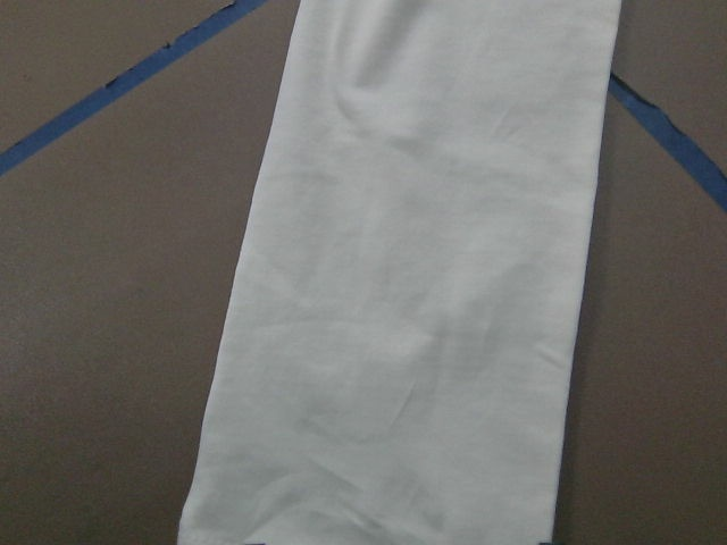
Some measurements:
<question>Is the spot at 667,450 more distant from the camera than 100 mm? Return a boolean.</question>
<answer>true</answer>
<question>how far away is the spot at 257,333 from the camera in this shot
Measure in millimetres. No need to be exact. Answer in a sentence.</question>
<answer>The spot at 257,333 sits 193 mm from the camera.</answer>
<question>Quick one: depth of the spot at 439,439, in millimetres? No need to be exact. Answer in a sentence.</question>
<answer>The distance from the camera to the spot at 439,439 comes out to 174 mm.</answer>
<question>Give an estimate of the distance between the spot at 439,439 and the spot at 503,419. Measure in millimetres. No need to be exact. Answer in a sentence.</question>
<answer>The Euclidean distance from the spot at 439,439 to the spot at 503,419 measures 22 mm.</answer>
<question>how far apart the spot at 667,450 and the spot at 106,513
Measure in millimetres. No need to be exact. Answer in a sentence.</question>
<answer>The Euclidean distance from the spot at 667,450 to the spot at 106,513 measures 190 mm.</answer>
<question>Camera-to-spot at 208,278 range, in millimetres? No need to be exact. Answer in a sentence.</question>
<answer>The camera is separated from the spot at 208,278 by 202 mm.</answer>
<question>Estimate the distance from the camera to the spot at 503,419. Measure in millimetres. No need to be exact. Answer in a sentence.</question>
<answer>Relative to the camera, the spot at 503,419 sits at a depth of 173 mm.</answer>
<question>What's the camera's distance to the spot at 106,513, in millimetres? No need to be exact. Answer in a sentence.</question>
<answer>Along the camera's viewing axis, the spot at 106,513 is 185 mm out.</answer>
